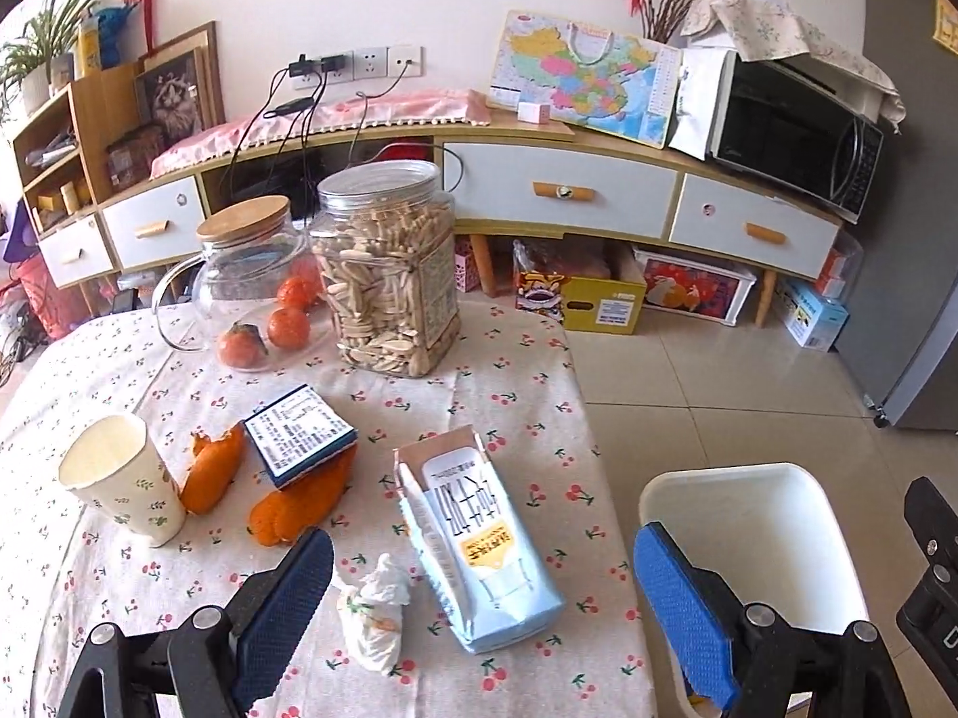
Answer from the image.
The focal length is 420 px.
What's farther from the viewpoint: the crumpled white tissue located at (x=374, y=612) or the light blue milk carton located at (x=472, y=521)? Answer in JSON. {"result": "light blue milk carton"}
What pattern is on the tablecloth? The tablecloth has a pattern of small red cherries with green leaves.
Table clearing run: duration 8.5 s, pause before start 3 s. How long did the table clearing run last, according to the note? It lasted 8.5 s
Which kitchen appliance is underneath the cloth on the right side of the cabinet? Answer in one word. Microwave
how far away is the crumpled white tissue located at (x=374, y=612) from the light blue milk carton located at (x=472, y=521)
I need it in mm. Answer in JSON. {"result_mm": 70}
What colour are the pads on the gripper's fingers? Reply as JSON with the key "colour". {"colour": "blue"}
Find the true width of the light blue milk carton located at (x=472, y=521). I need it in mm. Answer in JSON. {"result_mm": 54}
